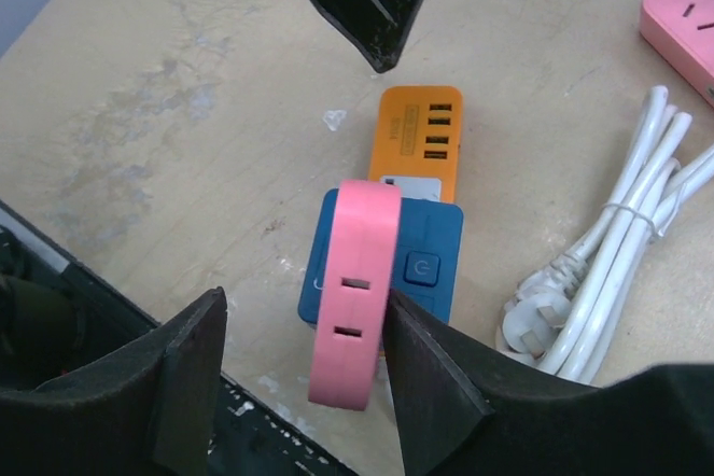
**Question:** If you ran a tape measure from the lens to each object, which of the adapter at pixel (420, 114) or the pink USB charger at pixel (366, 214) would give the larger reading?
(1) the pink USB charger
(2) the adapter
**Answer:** (2)

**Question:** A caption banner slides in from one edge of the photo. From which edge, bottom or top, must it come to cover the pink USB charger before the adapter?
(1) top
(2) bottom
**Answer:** (2)

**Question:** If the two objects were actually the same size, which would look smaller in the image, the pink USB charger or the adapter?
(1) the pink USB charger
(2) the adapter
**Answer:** (2)

